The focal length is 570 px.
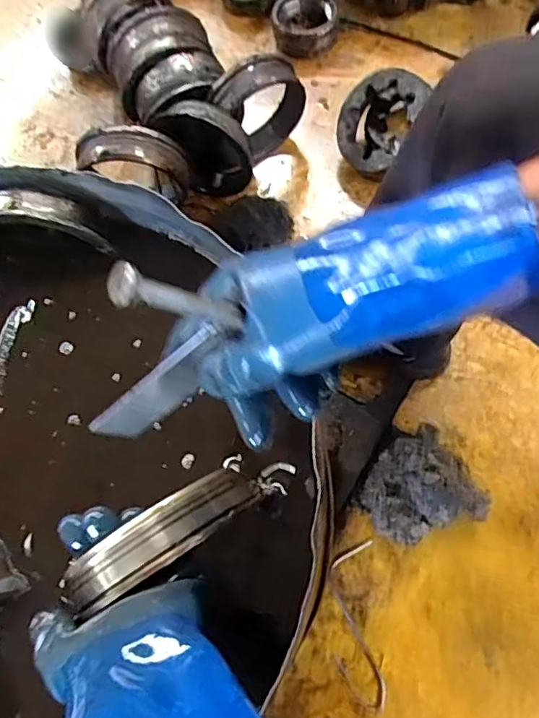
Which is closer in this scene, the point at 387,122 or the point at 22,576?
the point at 22,576

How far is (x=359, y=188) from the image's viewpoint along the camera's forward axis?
1.001 metres

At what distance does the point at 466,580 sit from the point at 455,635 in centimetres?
7.1

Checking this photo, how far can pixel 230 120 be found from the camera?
0.887 metres

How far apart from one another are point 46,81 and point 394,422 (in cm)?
95.5

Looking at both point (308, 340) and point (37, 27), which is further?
point (37, 27)

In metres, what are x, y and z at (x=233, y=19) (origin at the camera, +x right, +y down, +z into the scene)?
(-0.074, -0.706, 1.189)

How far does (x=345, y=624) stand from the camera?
29.86 inches

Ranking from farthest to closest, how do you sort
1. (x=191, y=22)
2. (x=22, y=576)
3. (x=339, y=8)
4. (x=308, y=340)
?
1. (x=339, y=8)
2. (x=191, y=22)
3. (x=22, y=576)
4. (x=308, y=340)

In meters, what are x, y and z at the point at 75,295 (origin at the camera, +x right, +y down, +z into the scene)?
(-0.192, -0.063, 0.564)

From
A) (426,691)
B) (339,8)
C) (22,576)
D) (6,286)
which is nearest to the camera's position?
(22,576)

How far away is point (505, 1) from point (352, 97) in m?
0.485

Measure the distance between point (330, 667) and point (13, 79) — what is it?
1.207 metres

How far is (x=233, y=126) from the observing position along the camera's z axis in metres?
0.887

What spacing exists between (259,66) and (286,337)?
757 millimetres

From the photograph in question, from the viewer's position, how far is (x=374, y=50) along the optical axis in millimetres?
1156

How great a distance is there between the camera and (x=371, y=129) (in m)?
1.038

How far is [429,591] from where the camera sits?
0.758 meters

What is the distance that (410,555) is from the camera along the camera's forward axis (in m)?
0.781

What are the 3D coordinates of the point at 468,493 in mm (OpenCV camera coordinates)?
(262, 178, 752)

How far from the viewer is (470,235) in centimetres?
24.0

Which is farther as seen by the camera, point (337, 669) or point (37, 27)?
point (37, 27)

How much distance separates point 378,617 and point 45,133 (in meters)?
1.033
